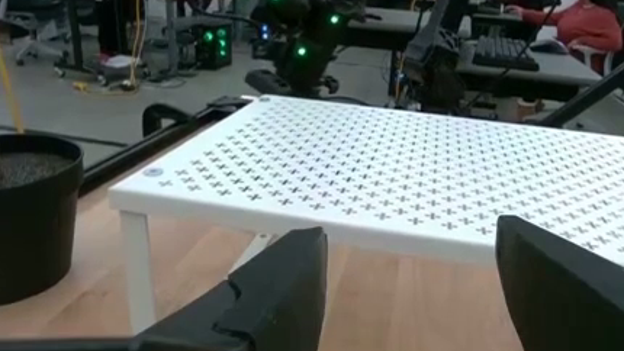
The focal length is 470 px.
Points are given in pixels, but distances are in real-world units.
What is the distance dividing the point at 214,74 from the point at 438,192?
3838 mm

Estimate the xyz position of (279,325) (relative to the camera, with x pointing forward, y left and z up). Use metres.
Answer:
(0.072, 0.005, -0.022)

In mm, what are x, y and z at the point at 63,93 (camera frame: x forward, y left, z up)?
(3235, 1618, 543)

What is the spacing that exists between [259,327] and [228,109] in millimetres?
774

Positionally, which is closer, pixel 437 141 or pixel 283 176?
pixel 283 176

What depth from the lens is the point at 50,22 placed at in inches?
152.72

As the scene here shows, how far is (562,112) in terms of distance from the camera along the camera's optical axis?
68.7 centimetres

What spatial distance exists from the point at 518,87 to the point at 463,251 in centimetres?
96.3

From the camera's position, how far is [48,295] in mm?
390

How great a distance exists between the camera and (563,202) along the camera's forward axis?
0.245 meters

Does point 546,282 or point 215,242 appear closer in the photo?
point 546,282

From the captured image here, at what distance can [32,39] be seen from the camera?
384.9cm

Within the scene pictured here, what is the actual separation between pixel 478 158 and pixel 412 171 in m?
0.055

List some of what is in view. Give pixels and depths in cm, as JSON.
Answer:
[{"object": "white board", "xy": [447, 182], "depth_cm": 26.9}]

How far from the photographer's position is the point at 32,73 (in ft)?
12.130

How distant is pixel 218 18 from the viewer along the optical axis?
3.746 m

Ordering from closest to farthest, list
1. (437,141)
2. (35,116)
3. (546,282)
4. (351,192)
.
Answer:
(546,282), (351,192), (437,141), (35,116)

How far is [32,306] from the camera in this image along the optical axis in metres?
0.378
